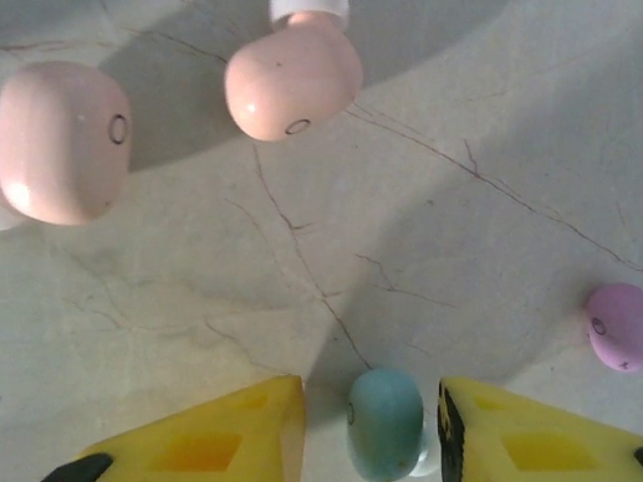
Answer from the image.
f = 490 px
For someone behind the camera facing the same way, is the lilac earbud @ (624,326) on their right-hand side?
yes

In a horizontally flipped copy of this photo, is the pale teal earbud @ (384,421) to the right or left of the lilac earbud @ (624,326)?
right

